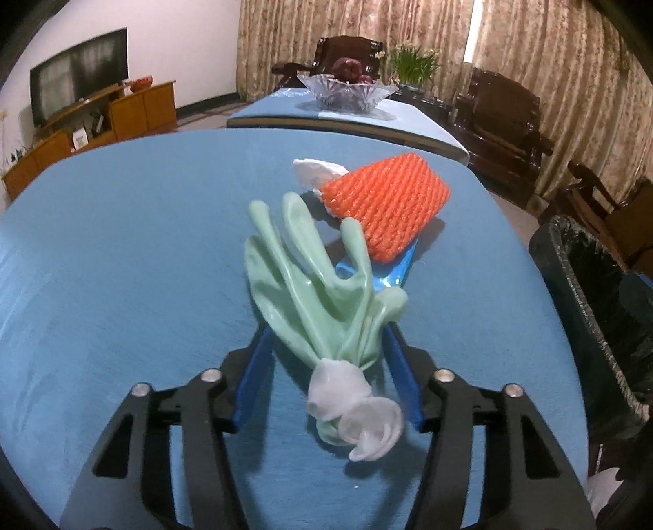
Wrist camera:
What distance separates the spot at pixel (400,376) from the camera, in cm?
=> 8.4 cm or so.
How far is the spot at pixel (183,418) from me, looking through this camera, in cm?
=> 5.2 cm, roughly.
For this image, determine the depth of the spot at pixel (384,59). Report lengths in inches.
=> It's roughly 73.3 in from the lens.
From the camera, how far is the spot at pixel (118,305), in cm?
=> The depth is 13.7 cm.
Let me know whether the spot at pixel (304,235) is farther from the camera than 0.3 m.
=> No.
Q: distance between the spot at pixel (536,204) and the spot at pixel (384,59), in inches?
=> About 80.6 in.
